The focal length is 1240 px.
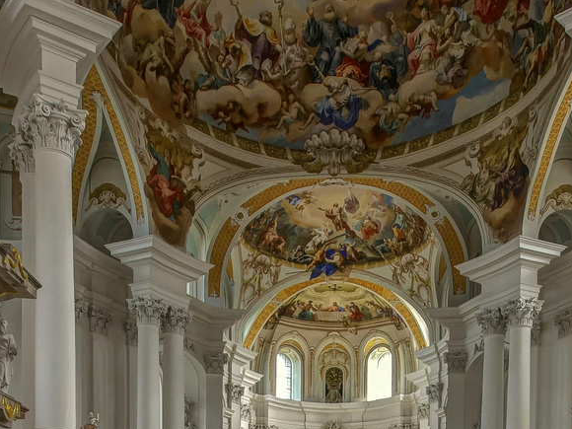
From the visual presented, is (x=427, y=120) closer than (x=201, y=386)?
Yes

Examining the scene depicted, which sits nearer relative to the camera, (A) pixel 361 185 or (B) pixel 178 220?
(B) pixel 178 220

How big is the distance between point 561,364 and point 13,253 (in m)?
15.9

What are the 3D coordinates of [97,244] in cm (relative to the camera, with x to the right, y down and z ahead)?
(-394, 61, 2618)

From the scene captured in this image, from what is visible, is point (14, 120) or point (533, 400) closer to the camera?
point (14, 120)

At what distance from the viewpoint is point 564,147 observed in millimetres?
24743

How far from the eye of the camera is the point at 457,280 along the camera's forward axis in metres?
30.7

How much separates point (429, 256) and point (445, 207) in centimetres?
472

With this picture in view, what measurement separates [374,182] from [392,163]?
1513 millimetres

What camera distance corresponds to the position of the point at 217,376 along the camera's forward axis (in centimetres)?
3259

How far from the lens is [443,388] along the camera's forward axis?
33992mm

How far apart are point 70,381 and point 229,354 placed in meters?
18.3

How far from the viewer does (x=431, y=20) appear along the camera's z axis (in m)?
26.5

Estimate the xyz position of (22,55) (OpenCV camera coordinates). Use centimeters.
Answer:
(-383, -232, 1818)

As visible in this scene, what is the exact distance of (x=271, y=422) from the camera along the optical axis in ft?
138

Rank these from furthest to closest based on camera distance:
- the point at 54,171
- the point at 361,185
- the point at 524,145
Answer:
the point at 361,185 > the point at 524,145 > the point at 54,171

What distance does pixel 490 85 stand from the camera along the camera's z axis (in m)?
26.2

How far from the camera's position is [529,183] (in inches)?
992

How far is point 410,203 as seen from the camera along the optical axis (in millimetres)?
29911

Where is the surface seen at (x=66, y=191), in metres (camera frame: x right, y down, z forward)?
(-3.09, -0.33, 17.65)

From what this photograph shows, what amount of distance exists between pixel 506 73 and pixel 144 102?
7550mm

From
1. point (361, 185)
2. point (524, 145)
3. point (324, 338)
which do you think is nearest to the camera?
point (524, 145)

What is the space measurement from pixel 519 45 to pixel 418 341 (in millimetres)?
16888
